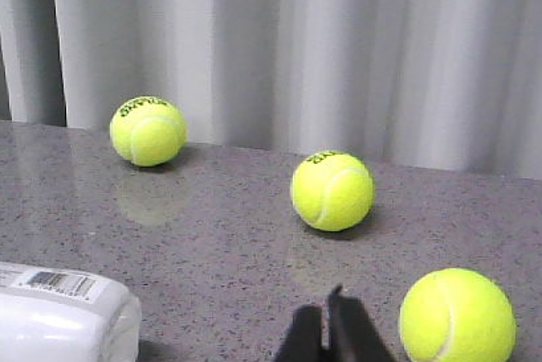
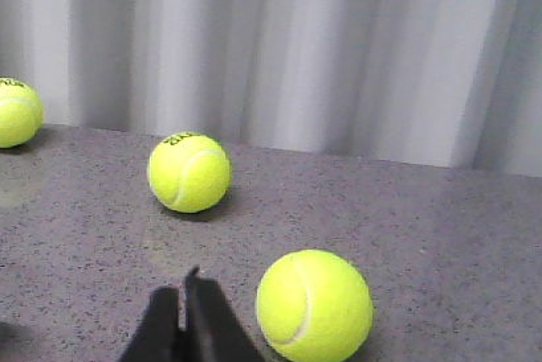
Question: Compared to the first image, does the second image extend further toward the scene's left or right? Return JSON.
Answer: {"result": "right"}

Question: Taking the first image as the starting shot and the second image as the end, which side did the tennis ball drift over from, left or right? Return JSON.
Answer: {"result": "right"}

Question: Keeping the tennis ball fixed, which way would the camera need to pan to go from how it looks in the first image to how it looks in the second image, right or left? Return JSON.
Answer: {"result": "right"}

